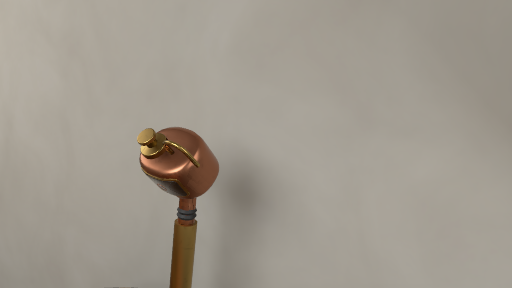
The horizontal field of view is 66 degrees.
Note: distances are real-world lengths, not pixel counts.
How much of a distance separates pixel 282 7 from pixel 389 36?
0.26 metres

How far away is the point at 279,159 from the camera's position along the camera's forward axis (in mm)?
956

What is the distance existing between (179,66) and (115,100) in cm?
29.2

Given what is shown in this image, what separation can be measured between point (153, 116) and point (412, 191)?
74.5 cm

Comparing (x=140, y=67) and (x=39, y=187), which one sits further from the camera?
(x=39, y=187)

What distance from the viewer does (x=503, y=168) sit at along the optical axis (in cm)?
71.2

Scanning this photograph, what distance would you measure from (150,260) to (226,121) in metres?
0.55

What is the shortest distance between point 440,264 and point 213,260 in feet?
1.95

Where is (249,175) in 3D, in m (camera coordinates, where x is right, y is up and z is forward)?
(-0.017, -0.081, 1.009)

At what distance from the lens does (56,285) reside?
1565 mm

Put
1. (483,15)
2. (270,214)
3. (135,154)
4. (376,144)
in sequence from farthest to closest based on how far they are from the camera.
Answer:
(135,154), (270,214), (376,144), (483,15)

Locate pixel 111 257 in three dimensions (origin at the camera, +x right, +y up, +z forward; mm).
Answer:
(-500, -393, 1355)

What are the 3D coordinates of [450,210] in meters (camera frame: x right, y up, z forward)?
(0.381, -0.130, 0.768)

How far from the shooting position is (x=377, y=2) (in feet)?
2.60

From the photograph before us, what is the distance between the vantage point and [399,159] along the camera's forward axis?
0.81 meters

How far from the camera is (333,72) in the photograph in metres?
0.86

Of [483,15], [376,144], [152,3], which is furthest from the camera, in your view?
[152,3]

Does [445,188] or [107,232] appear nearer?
[445,188]

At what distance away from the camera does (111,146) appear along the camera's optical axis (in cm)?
128.2

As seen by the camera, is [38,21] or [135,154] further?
[38,21]

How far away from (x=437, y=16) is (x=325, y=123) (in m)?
0.30

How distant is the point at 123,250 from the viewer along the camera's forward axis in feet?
4.32

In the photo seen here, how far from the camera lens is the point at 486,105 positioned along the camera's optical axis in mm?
714
